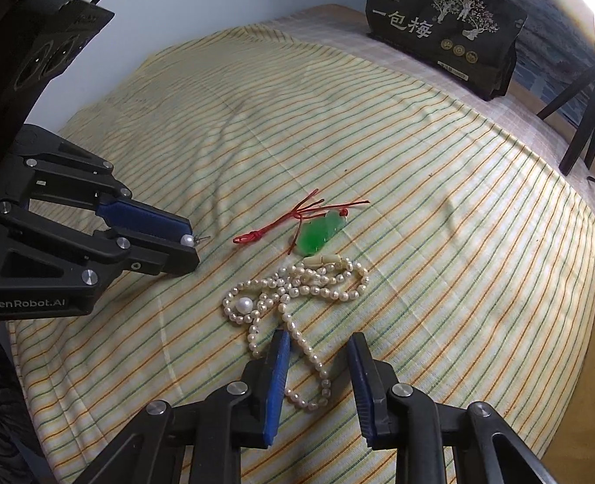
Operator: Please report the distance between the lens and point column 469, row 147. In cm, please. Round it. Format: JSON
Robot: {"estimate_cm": 18}
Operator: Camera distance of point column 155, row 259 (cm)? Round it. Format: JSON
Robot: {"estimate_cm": 12}
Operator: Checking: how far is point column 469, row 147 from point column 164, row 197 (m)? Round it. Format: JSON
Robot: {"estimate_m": 0.24}
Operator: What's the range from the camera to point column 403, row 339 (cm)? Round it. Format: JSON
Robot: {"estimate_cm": 11}
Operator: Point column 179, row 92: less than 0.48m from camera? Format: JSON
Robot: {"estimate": true}
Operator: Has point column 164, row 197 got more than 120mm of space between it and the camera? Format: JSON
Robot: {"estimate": true}
